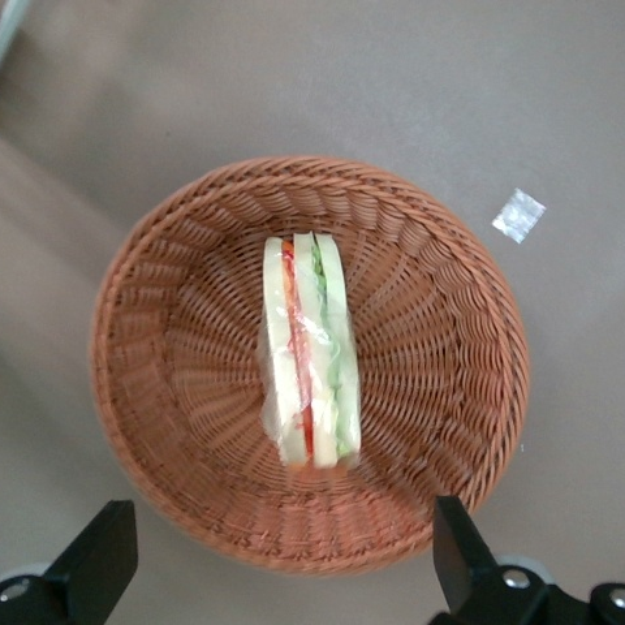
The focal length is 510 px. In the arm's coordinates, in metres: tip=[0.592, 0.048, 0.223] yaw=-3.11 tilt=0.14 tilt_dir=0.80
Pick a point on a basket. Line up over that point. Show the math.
Basket: at (159, 326)
Where the gripper would land: (316, 360)
Gap right in the image: about -0.121 m
Gap up in the image: about -0.005 m, ignoring height (the point only appears above the landing spot because of the viewpoint)
Image right, in the arm's axes = (cos(yaw), sin(yaw)) = (cos(-3.11), sin(-3.11)) = (-1.000, -0.032)
Image up, in the arm's axes = (-sin(yaw), cos(yaw)) = (0.032, -1.000)
Move = gap right * image right + gap up * image up = -0.121 * (-1.000, -0.032) + (-0.005) * (0.032, -1.000) = (0.121, 0.009) m
New position = tip + move = (0.592, 0.048) + (0.121, 0.009) = (0.713, 0.057) m
Distance to move = sqrt(0.121^2 + 0.009^2) = 0.121 m
Lined up before the move (within 0.02 m)? 0.121 >= 0.02, so no
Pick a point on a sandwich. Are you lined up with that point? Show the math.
Sandwich: at (309, 349)
Where the gripper would land: (316, 360)
Gap right in the image: about -0.004 m
Gap up in the image: about 0.004 m
Image right, in the arm's axes = (cos(yaw), sin(yaw)) = (cos(-3.11), sin(-3.11)) = (-1.000, -0.032)
Image up, in the arm's axes = (-sin(yaw), cos(yaw)) = (0.032, -1.000)
Move = gap right * image right + gap up * image up = -0.004 * (-1.000, -0.032) + 0.004 * (0.032, -1.000) = (0.004, -0.004) m
New position = tip + move = (0.592, 0.048) + (0.004, -0.004) = (0.596, 0.044) m
Distance to move = sqrt(0.004^2 + (-0.004)^2) = 0.006 m
Lined up (within 0.02 m)? 0.006 < 0.02, so yes
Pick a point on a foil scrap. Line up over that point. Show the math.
Foil scrap: at (521, 215)
Where the gripper would land: (316, 360)
Gap right in the image: about 0.132 m
Gap up in the image: about 0.072 m
Image right, in the arm's axes = (cos(yaw), sin(yaw)) = (cos(-3.11), sin(-3.11)) = (-1.000, -0.032)
Image up, in the arm's axes = (-sin(yaw), cos(yaw)) = (0.032, -1.000)
Move = gap right * image right + gap up * image up = 0.132 * (-1.000, -0.032) + 0.072 * (0.032, -1.000) = (-0.130, -0.076) m
New position = tip + move = (0.592, 0.048) + (-0.130, -0.076) = (0.462, -0.028) m
Distance to move = sqrt((-0.130)^2 + (-0.076)^2) = 0.151 m
Lined up before the move (within 0.02 m)? 0.151 >= 0.02, so no
